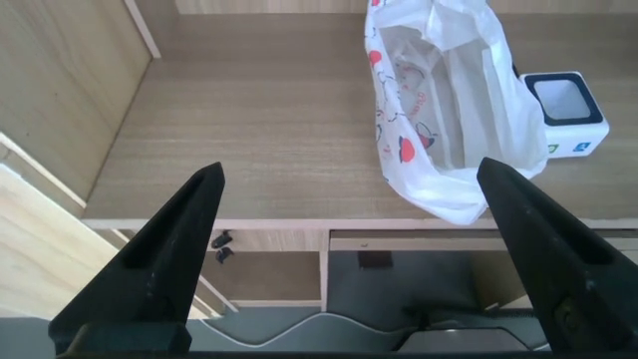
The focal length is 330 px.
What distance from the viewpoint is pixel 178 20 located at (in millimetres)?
651

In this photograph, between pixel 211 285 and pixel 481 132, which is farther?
pixel 211 285

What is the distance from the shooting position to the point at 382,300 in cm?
105.2

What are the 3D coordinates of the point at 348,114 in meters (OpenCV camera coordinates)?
(0.042, -0.115, 0.518)

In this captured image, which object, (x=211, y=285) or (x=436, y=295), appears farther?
(x=436, y=295)

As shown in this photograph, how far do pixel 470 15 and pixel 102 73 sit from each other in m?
0.522

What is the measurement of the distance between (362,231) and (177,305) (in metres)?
0.414

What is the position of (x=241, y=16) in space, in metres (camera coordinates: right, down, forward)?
(-0.164, -0.349, 0.664)

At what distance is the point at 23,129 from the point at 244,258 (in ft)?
2.391

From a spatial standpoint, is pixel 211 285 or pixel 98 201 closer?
pixel 98 201

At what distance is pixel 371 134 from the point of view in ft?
1.626

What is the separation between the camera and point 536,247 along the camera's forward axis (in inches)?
3.63

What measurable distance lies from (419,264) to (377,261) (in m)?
0.142

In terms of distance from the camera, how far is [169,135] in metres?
0.486

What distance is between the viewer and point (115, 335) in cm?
6.4

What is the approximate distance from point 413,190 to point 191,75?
42.8cm

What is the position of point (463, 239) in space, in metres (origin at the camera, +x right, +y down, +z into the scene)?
(0.213, 0.080, 0.494)

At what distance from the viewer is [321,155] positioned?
472 mm

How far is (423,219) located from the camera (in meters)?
0.419

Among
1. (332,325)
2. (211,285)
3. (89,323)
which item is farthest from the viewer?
(332,325)

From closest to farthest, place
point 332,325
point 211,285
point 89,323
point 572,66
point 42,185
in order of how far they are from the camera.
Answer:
point 89,323, point 42,185, point 572,66, point 211,285, point 332,325

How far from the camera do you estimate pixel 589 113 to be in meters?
0.449

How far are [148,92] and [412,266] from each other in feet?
3.061
